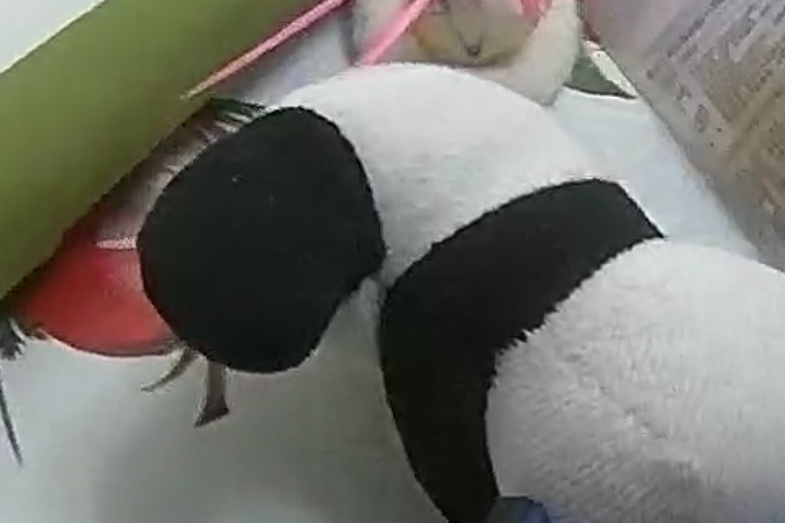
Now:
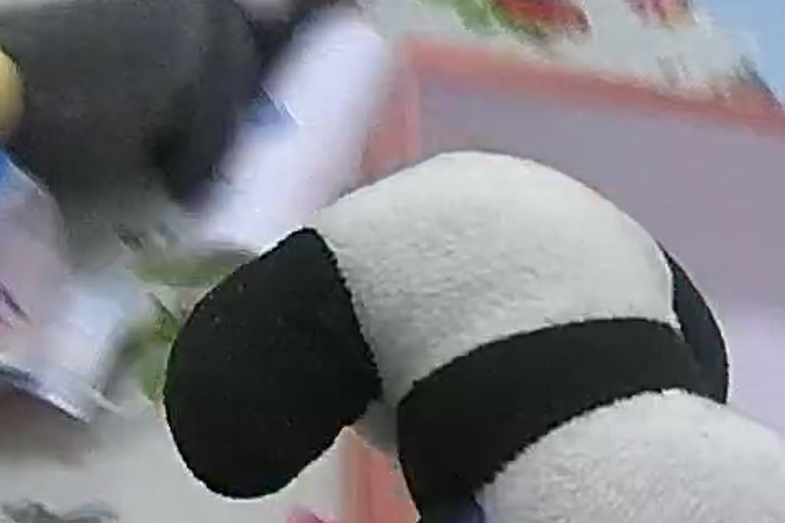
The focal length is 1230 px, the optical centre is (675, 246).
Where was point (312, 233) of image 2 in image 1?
moved
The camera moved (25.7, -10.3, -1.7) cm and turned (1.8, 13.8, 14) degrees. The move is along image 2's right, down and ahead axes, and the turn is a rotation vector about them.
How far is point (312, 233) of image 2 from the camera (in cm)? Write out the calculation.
Match in image 1: it moved, so can't triangulate
Depth by eye: about 16.6 cm
